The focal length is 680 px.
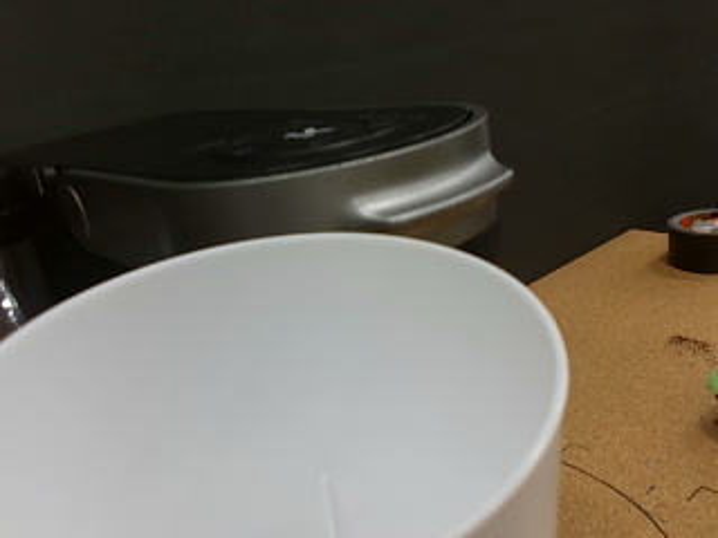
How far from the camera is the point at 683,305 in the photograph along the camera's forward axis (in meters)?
0.737

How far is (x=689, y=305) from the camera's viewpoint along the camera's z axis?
2.410 feet

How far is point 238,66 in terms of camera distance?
540 mm

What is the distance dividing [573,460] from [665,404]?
10.9 cm

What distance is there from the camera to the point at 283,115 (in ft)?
0.995

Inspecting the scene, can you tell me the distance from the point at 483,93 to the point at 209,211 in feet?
1.809

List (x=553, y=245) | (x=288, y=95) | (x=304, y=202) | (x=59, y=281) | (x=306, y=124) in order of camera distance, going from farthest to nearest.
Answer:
(x=553, y=245) > (x=288, y=95) > (x=59, y=281) > (x=306, y=124) > (x=304, y=202)

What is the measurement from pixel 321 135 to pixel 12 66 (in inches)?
13.10

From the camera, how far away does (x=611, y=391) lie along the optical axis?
0.608 m

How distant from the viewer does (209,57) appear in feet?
1.734

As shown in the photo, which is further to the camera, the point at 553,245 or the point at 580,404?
the point at 553,245

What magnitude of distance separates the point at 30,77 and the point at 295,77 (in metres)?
0.195

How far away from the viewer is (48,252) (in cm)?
30.2

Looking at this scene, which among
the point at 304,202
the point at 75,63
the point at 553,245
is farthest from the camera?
the point at 553,245

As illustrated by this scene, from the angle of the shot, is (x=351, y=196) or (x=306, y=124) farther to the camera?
(x=306, y=124)

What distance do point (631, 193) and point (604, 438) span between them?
49.1 centimetres

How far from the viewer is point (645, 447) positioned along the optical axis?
530 mm

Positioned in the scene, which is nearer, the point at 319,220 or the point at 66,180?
the point at 319,220

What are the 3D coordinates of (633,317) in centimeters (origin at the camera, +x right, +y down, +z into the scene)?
(27.8, 5.2, 73.0)

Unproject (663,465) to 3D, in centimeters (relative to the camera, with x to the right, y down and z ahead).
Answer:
(21.4, 14.4, 50.7)

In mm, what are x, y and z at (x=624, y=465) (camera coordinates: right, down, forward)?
(189, 146, 514)

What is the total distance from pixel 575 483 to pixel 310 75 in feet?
1.242

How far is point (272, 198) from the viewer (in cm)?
18.2
